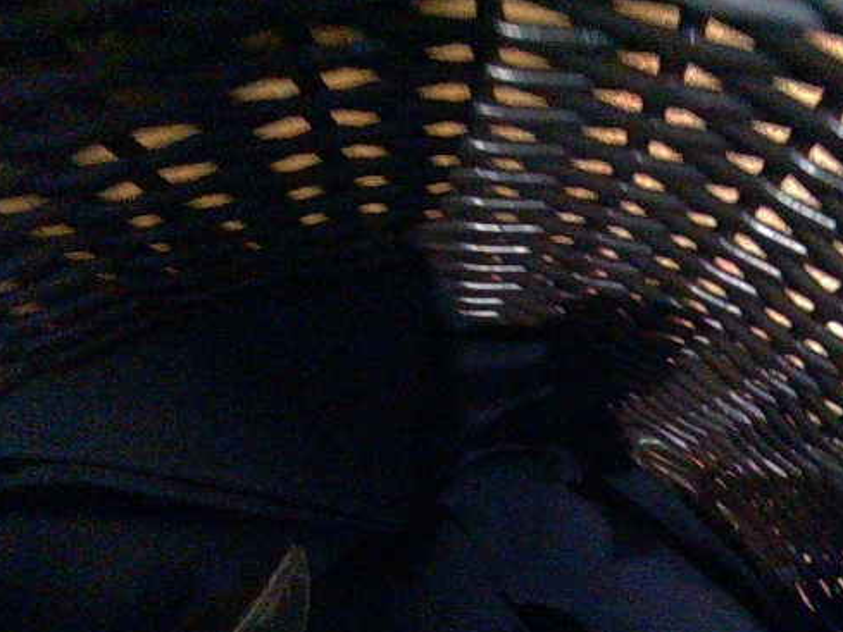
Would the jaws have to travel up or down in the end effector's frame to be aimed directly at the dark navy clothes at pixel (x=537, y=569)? Down
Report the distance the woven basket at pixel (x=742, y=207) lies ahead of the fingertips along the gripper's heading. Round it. Around 6 centimetres
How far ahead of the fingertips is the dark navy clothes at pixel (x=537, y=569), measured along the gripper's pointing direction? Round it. Around 6 centimetres
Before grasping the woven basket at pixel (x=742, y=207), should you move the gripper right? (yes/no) Yes
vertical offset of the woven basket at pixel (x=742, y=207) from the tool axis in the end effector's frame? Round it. 4 centimetres up
